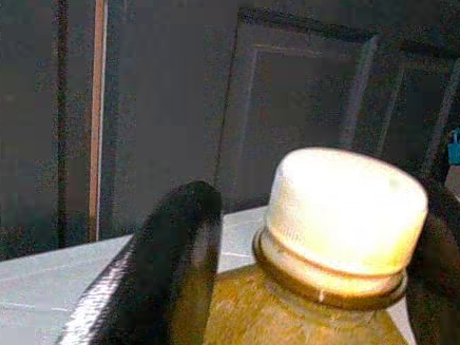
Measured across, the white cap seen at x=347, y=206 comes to 2.8 cm.
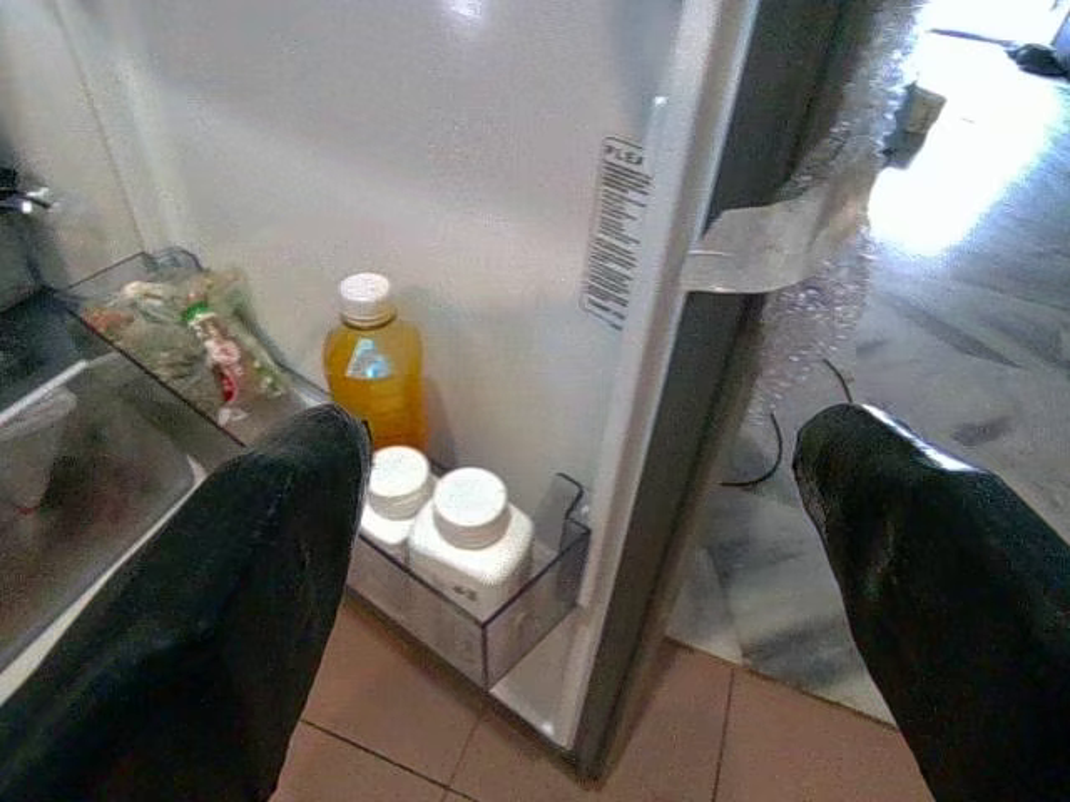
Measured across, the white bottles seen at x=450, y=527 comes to 6.6 cm.
